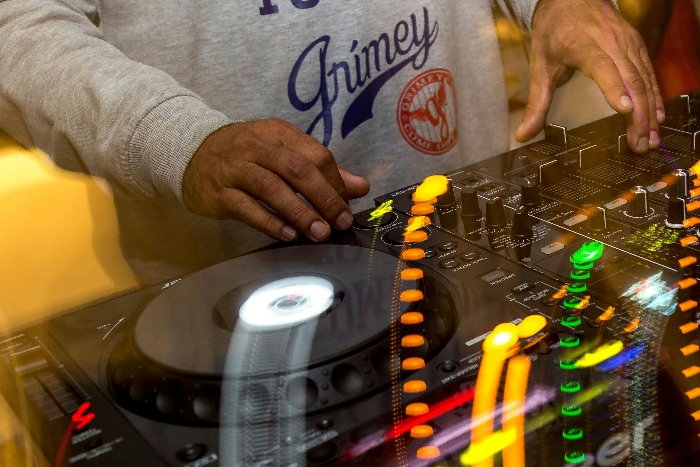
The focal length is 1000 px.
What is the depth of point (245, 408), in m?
0.508
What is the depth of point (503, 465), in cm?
47.7
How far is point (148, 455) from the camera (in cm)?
48.9
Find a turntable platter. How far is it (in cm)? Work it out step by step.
Location: (268, 302)
Opposite edges: (106, 367), (450, 290)
Apparent span = √((450 - 106)² + (367 - 290)²) = 353 px
True span ≈ 20.0 cm
Distance from the camera = focal length · true span / apparent span = 1000 · 20.0 / 353 = 56.7 cm
